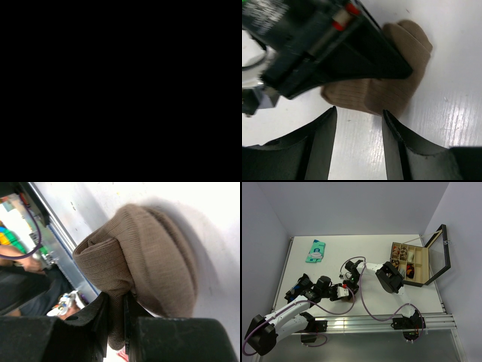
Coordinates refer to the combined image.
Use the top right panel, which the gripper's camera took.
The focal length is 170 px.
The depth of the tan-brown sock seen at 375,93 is 18 cm.
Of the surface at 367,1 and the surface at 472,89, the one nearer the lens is the surface at 472,89.
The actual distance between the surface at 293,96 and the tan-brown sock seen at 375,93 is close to 8 cm.
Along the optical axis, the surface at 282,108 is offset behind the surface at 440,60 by 7 cm.
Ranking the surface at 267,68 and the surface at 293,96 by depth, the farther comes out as the surface at 293,96.
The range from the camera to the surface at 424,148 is 7 cm.
